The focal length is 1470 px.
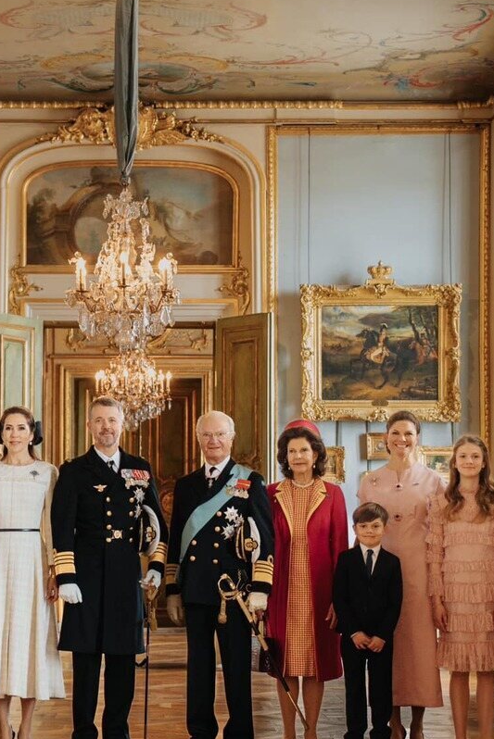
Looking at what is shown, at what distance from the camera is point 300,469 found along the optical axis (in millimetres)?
6770

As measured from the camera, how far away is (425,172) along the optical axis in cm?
1367

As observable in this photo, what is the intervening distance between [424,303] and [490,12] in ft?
9.67

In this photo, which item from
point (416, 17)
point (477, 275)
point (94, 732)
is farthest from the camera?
point (477, 275)

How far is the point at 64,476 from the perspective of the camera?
6674 millimetres

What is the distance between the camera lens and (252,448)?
43.0ft

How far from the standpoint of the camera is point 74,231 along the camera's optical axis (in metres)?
13.7

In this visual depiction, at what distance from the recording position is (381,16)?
37.6 feet

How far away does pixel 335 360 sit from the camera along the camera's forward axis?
44.0 ft

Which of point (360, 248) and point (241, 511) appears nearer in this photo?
point (241, 511)

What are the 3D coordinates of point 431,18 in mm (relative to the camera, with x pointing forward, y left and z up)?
(11547, -1430, 2733)

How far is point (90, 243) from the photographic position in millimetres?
13707

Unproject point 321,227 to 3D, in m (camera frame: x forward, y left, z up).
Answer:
(13.59, -0.68, 1.31)

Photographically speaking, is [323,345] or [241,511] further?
[323,345]

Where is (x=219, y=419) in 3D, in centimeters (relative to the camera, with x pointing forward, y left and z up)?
(669, 13, -23)

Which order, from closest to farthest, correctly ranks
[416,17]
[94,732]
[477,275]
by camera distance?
[94,732] → [416,17] → [477,275]

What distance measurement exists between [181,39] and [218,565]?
21.1 feet

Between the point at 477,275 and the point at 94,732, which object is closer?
the point at 94,732

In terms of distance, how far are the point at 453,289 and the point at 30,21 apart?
452 cm

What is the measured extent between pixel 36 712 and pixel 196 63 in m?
6.20

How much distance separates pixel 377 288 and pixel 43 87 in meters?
3.54

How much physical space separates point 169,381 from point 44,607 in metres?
6.90

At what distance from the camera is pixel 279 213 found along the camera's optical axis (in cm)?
1360
